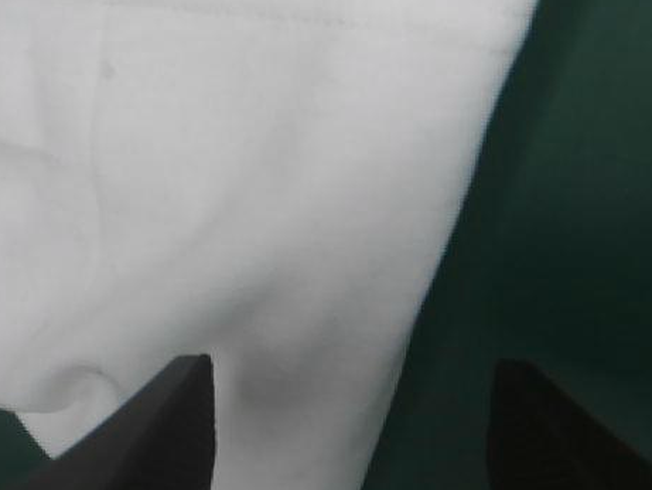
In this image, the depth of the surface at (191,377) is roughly 10.9 cm.
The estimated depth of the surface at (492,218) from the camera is 14.7 cm.
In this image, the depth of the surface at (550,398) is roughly 10.2 cm.
